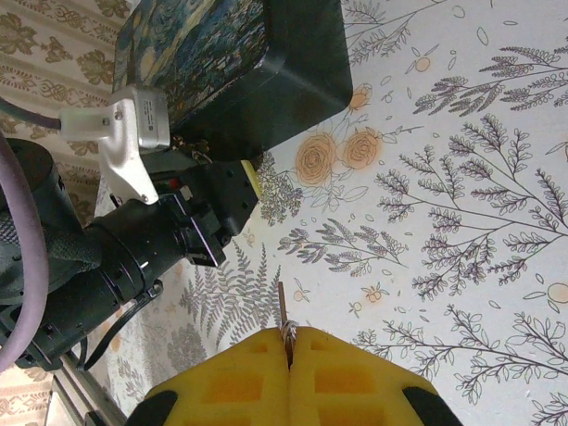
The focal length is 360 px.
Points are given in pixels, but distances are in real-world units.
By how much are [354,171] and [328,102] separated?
5.2 centimetres

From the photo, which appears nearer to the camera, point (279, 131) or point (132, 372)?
point (279, 131)

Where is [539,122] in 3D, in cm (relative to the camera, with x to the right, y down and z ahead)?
(12.6, -4.4, 17.5)

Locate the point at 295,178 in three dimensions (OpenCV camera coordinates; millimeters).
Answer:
(9, -28, 292)

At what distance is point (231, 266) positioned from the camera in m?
0.34

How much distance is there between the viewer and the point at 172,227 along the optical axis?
9.72 inches

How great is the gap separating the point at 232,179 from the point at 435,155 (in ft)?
0.47

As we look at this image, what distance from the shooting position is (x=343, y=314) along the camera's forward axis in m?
0.24

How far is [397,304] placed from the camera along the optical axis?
0.21 m

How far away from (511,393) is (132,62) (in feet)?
1.29

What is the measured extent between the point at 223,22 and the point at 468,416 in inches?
10.61

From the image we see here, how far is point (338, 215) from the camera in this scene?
0.26 meters

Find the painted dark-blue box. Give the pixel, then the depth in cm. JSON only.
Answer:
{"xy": [228, 54], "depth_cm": 22.8}

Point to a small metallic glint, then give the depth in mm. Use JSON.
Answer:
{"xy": [205, 155], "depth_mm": 300}

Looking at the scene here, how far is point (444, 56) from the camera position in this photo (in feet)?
0.71

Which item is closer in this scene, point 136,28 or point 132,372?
point 136,28

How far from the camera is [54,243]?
166mm

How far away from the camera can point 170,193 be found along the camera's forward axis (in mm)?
236

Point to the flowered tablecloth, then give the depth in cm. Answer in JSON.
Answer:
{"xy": [467, 174], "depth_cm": 19.7}

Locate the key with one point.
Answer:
(284, 317)

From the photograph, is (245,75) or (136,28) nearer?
(245,75)
